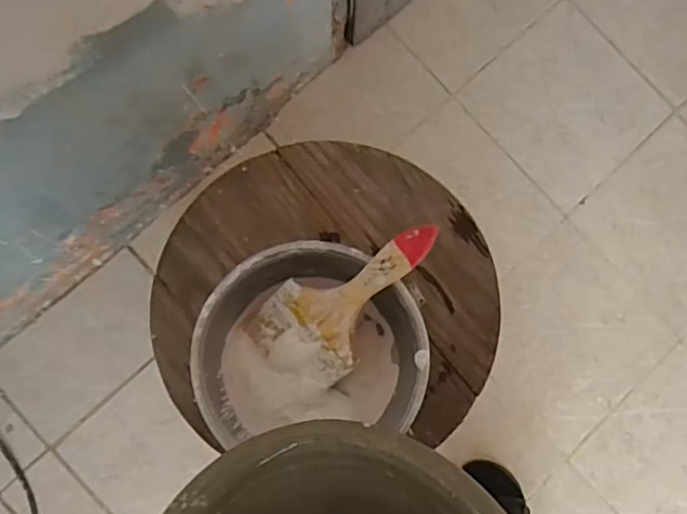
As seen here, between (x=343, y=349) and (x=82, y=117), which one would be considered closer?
(x=343, y=349)

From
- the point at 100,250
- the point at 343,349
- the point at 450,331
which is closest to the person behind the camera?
the point at 343,349

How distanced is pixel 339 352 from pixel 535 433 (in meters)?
0.620

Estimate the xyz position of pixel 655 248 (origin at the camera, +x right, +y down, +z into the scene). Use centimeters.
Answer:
(56.0, -1.5, 100.8)

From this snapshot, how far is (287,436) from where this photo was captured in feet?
1.288

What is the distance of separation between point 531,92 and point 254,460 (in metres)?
0.892

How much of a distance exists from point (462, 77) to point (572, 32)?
0.220 m

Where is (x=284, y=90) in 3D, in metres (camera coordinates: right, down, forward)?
(-0.097, -0.278, 1.006)

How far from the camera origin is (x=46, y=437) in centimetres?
95.9

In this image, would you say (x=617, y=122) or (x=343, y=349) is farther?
(x=617, y=122)

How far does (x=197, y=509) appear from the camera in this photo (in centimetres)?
36.6

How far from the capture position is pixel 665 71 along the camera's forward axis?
3.433 feet

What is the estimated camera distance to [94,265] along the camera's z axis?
38.94 inches

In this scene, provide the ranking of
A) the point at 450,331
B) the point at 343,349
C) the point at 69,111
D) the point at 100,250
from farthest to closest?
1. the point at 100,250
2. the point at 69,111
3. the point at 450,331
4. the point at 343,349

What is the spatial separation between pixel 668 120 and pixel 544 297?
0.402 m

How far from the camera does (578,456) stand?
37.78 inches

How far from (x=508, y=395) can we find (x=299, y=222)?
0.591m

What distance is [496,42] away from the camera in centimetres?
106.6

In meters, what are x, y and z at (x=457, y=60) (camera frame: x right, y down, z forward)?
(0.208, -0.355, 1.064)

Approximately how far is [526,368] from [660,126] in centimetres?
50.7

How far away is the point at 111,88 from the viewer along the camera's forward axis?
0.700 meters

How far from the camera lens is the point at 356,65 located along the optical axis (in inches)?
41.54

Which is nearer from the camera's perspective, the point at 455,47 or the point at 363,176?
the point at 363,176
